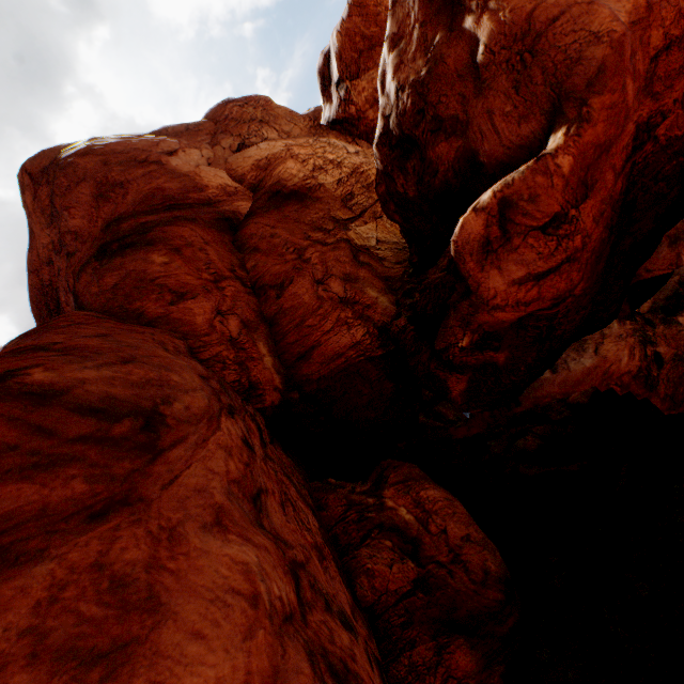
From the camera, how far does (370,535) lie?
12250 mm

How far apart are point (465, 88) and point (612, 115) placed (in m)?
3.76

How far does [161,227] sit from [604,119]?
1577 centimetres

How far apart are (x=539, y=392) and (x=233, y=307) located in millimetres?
13329

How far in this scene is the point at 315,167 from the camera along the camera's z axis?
19062mm

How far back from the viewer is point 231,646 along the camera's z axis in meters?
6.12

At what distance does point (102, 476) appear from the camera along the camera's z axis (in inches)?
302

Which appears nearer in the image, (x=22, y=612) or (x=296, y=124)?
(x=22, y=612)

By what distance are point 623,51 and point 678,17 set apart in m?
3.09

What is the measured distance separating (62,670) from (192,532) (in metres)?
2.74

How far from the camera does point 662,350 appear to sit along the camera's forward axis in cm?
1199

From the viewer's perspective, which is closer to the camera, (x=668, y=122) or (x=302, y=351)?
(x=668, y=122)

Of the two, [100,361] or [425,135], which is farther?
[425,135]

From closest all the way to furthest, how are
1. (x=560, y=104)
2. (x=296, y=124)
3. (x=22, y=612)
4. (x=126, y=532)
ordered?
(x=22, y=612) → (x=126, y=532) → (x=560, y=104) → (x=296, y=124)

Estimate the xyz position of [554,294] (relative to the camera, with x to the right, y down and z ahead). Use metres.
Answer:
(5.74, -1.29, 9.25)

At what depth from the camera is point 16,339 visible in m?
12.1

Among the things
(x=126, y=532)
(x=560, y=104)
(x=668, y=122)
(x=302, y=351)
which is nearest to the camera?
(x=126, y=532)

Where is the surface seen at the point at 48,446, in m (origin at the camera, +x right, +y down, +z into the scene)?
(-6.59, 2.34, 7.68)

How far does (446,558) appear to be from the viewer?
37.5 feet

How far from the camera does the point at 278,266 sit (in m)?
16.0

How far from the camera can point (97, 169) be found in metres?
18.1

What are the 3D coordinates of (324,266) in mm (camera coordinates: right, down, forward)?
(-840, -3590, 16297)

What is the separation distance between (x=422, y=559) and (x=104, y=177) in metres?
22.0
